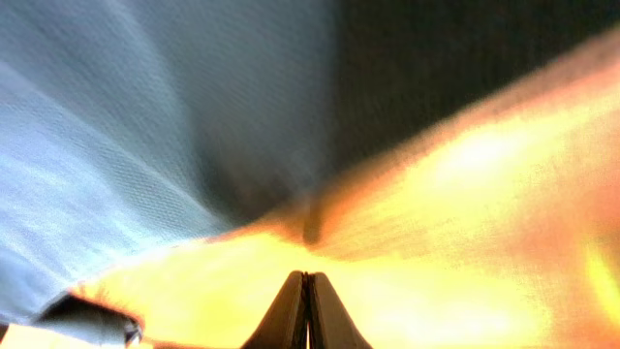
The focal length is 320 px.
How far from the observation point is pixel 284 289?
0.078m

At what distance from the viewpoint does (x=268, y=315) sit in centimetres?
6.5

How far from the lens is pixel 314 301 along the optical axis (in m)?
0.074

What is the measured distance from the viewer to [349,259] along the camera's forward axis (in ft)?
0.358

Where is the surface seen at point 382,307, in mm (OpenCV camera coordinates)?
(32, 58, 134)

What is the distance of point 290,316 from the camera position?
0.065 meters

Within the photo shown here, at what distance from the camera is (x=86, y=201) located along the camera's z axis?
119 mm

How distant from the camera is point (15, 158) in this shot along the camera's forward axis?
105mm

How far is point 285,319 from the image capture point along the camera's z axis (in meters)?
0.063

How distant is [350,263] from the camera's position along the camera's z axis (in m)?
0.111

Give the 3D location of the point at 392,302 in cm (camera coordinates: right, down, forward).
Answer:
(3.5, 5.3, 12.8)
